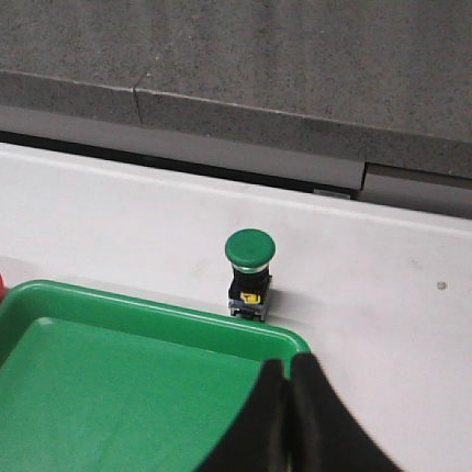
In image terms, the vertical direction the green tray at (88, 397) must move to reach the green button is up.
The side of the image the green tray at (88, 397) must move toward to reach the green button is the right.
